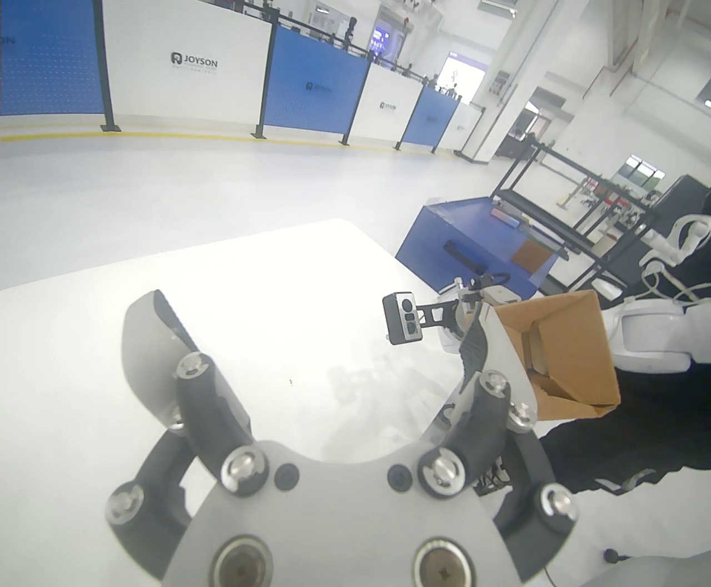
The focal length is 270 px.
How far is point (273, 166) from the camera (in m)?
2.69
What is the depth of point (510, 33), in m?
4.29
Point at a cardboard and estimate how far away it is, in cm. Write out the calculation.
Pixel: (559, 339)
Edges: (544, 297), (573, 418)
Apparent span = sqrt((573 - 544)^2 + (418 - 297)^2) = 124 px
Actual span ≈ 8.9 cm
Depth = focal length * actual span / apparent span = 270 * 8.9 / 124 = 19.4 cm
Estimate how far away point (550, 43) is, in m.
4.03
